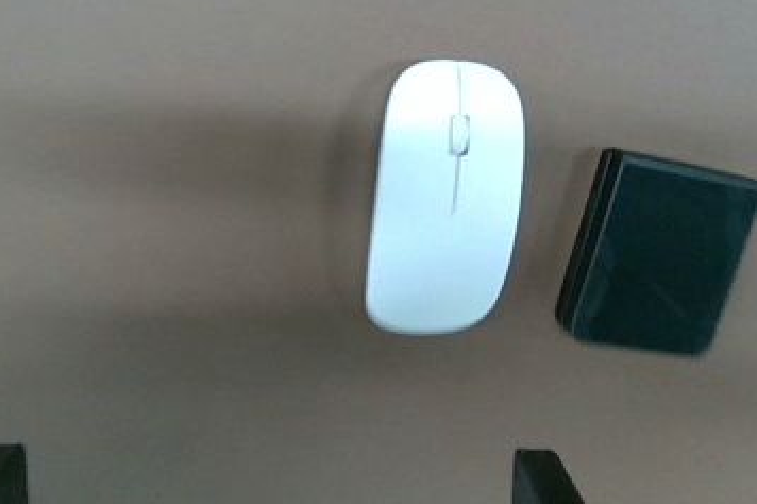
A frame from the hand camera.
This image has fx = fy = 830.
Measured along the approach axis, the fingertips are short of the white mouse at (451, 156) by 16 cm.
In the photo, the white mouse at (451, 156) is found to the right of the gripper.
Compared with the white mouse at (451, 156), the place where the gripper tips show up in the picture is lower.
